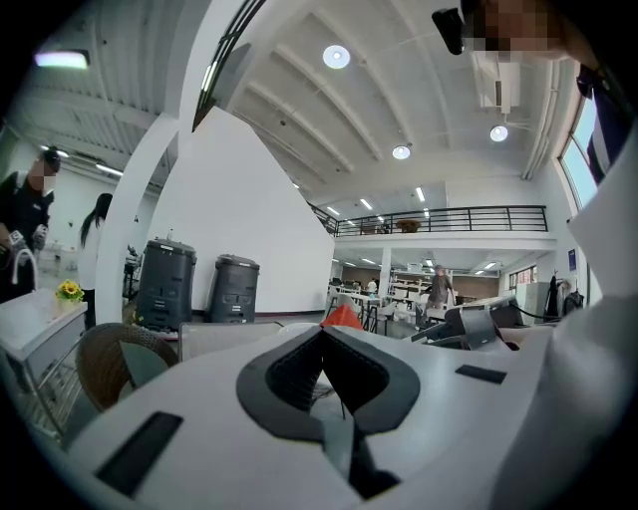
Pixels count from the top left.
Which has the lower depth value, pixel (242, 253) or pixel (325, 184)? Pixel (242, 253) is closer to the camera.
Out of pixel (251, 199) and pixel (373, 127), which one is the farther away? That's pixel (373, 127).
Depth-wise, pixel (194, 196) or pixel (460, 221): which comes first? Looks like pixel (194, 196).
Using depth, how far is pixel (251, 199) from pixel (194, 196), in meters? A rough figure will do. Roughly 1.0 metres in a straight line.
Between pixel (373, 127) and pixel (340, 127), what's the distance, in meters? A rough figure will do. It's about 1.2 metres.
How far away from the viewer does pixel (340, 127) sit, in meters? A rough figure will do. Roughly 4.5 metres from the viewpoint.
